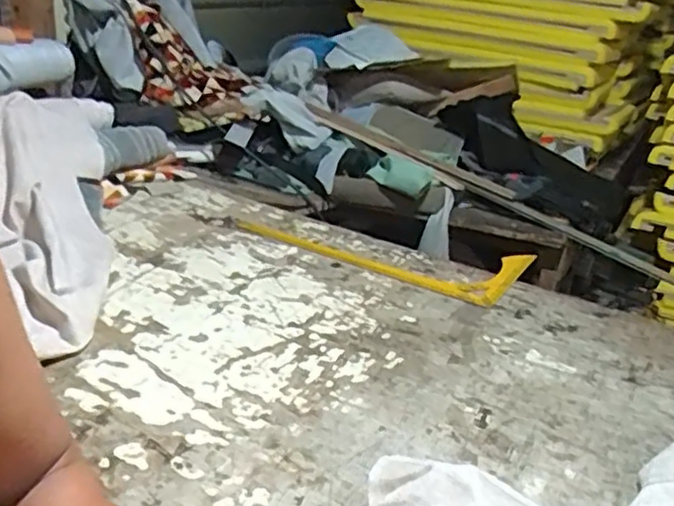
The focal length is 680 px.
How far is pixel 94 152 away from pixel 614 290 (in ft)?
5.120

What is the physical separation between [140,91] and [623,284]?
59.90 inches

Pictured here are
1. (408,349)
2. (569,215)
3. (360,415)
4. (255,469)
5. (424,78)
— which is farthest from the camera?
(424,78)

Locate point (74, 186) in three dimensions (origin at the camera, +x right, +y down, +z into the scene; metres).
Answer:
(-0.487, -0.123, 1.316)

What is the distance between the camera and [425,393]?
912 millimetres

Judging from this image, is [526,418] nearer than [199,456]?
No

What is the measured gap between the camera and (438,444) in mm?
817

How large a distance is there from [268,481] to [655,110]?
224.8 centimetres

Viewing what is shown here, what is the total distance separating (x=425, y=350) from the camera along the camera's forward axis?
1015 millimetres

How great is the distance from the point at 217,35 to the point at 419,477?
6.766 ft

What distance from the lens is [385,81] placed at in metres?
2.131

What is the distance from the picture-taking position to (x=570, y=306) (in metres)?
1.184

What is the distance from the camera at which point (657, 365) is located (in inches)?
39.64

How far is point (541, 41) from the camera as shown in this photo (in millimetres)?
2356

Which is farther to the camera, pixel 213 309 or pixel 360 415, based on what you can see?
pixel 213 309

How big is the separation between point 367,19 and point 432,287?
1706 mm

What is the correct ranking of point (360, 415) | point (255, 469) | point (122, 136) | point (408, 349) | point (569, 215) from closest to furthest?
point (255, 469), point (360, 415), point (408, 349), point (122, 136), point (569, 215)

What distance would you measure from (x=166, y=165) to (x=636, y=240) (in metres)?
1.584

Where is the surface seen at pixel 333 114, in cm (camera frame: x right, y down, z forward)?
(-0.9, -41.9, 207.4)

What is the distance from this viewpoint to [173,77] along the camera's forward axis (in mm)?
1847

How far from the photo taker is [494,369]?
3.220 ft

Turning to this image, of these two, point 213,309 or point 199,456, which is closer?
point 199,456

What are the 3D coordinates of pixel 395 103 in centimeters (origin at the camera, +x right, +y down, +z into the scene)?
(18.7, -47.5, 216.0)
